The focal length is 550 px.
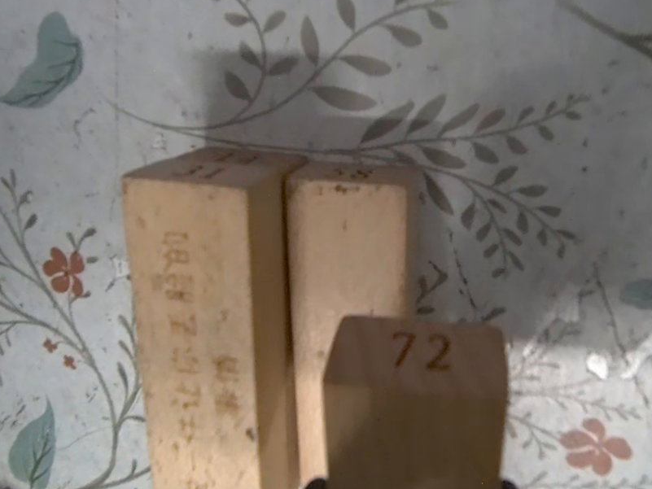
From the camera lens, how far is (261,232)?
10.1 cm

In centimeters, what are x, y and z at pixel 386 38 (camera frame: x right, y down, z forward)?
(1.2, -3.9, 10.7)

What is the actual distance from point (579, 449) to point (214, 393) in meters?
0.081

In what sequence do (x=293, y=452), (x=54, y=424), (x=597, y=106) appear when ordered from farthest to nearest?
(x=54, y=424)
(x=293, y=452)
(x=597, y=106)

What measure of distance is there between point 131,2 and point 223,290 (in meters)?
0.064

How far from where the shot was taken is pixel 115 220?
0.144 m

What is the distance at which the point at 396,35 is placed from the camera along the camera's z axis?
106mm

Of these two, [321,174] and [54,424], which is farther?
[54,424]

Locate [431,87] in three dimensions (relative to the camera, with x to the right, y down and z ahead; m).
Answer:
(0.021, -0.030, 0.107)

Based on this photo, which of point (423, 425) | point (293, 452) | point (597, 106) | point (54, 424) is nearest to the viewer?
point (423, 425)

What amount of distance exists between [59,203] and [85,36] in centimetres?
4.0

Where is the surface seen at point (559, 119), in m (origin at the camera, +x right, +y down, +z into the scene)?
(0.046, -0.023, 0.100)

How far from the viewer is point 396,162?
0.375 ft

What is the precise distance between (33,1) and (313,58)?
6.6 centimetres

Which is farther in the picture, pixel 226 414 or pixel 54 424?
pixel 54 424

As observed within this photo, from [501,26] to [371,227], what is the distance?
4.4cm

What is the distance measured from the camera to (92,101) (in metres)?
0.135

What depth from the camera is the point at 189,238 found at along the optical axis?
0.102m

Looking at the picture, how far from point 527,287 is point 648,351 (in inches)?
1.12

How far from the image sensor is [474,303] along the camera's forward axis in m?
0.119

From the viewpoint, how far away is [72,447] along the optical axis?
17.5 centimetres

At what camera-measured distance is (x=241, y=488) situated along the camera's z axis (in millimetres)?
117
